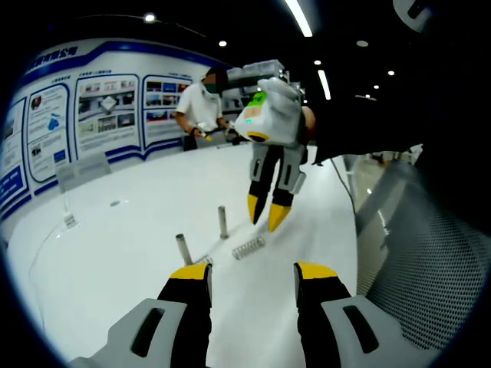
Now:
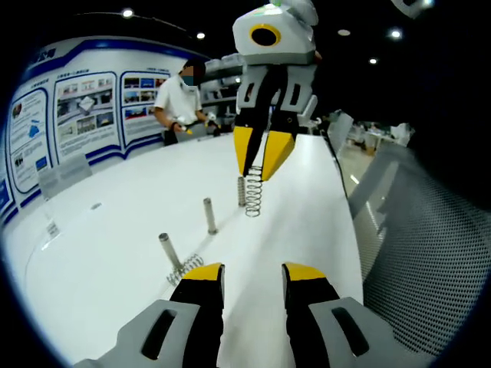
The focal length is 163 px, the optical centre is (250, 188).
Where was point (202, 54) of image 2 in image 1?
[224, 61]
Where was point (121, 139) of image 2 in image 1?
[141, 141]
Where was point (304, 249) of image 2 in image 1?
[307, 259]
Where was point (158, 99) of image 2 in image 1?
[180, 104]
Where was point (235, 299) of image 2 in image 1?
[238, 297]
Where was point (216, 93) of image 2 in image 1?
[237, 102]
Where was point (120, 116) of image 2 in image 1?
[142, 118]
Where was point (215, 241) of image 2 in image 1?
[226, 244]
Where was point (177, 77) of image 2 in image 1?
[200, 85]
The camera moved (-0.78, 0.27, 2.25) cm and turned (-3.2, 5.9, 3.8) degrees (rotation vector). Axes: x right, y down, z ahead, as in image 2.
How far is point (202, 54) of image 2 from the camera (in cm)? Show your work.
Same point in image 1: (224, 61)
Lens distortion: too large to triangulate
Estimated depth ≈ 243.3 cm
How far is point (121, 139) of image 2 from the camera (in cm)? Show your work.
Same point in image 1: (141, 141)
Lens distortion: too large to triangulate
Estimated depth ≈ 158.7 cm
